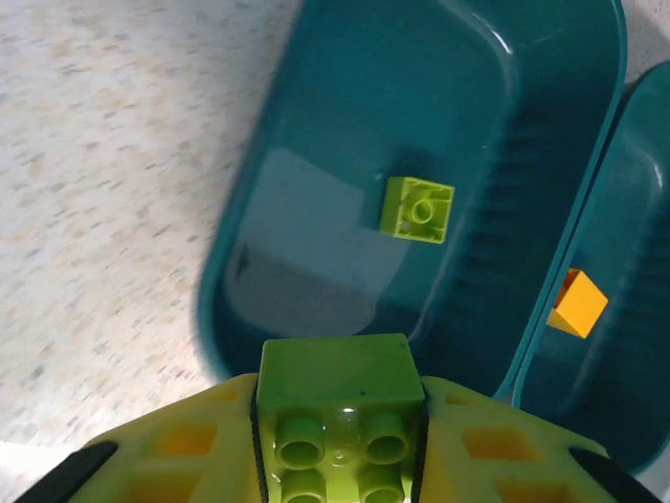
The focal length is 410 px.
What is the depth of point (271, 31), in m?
0.201
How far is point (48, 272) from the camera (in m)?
0.181
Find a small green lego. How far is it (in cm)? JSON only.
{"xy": [417, 204], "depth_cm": 22.1}
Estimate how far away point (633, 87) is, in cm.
21.5
